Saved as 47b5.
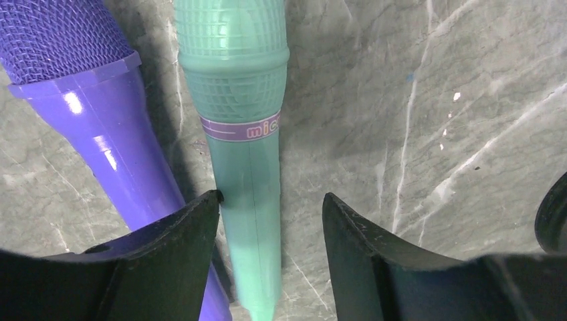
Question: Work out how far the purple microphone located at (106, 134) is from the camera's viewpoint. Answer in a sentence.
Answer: The purple microphone located at (106, 134) appears at a camera distance of 0.124 m.

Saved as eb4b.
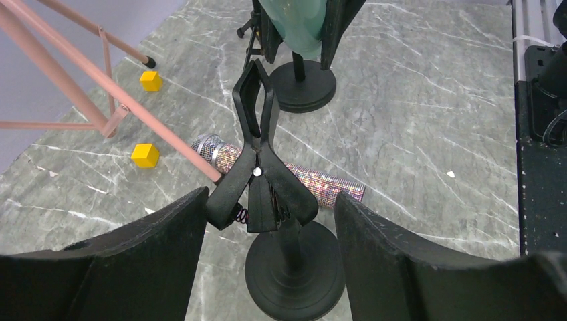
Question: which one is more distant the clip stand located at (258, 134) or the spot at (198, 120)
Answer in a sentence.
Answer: Depth comparison of the clip stand located at (258, 134) and the spot at (198, 120): the farther is the spot at (198, 120).

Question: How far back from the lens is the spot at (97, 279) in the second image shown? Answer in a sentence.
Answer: The spot at (97, 279) in the second image shown is at a depth of 0.061 m.

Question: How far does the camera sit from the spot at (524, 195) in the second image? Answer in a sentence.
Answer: From the lens, the spot at (524, 195) in the second image is about 0.332 m away.

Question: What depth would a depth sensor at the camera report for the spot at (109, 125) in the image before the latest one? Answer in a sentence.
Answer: The range from the camera to the spot at (109, 125) in the image before the latest one is 0.122 m.

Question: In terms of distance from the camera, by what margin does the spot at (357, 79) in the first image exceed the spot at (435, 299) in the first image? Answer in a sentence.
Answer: Relative to the spot at (435, 299) in the first image, the spot at (357, 79) in the first image is further back by 0.101 m.

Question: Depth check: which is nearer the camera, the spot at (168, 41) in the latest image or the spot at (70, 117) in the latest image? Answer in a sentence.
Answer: Between the spot at (168, 41) in the latest image and the spot at (70, 117) in the latest image, the one that comes first in depth is the spot at (70, 117) in the latest image.

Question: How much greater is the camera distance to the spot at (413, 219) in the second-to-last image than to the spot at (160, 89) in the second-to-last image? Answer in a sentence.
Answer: The range offset of the spot at (413, 219) in the second-to-last image beyond the spot at (160, 89) in the second-to-last image is 0.039 m.

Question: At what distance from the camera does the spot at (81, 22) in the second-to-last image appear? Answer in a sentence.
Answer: The depth of the spot at (81, 22) in the second-to-last image is 0.105 m.

